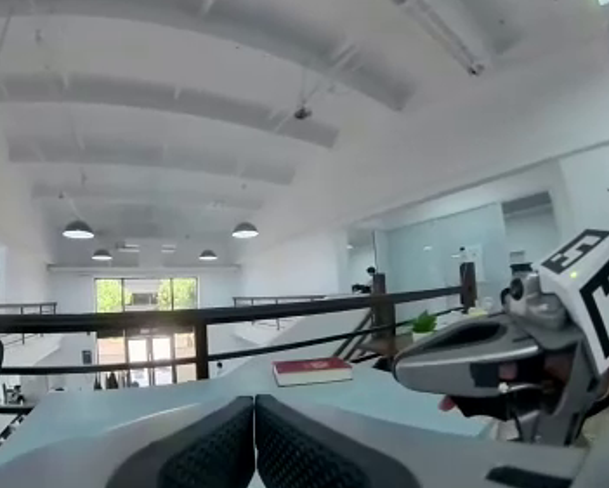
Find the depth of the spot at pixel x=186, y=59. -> about 2.71 m
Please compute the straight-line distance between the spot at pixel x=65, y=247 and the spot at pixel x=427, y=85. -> about 8.21 m
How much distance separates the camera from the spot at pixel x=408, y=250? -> about 5.61 m
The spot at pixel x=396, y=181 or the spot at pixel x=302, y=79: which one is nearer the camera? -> the spot at pixel x=302, y=79
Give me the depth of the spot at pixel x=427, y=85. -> about 3.59 m
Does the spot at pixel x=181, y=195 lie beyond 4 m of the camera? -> yep
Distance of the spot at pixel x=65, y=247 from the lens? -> about 4.85 m
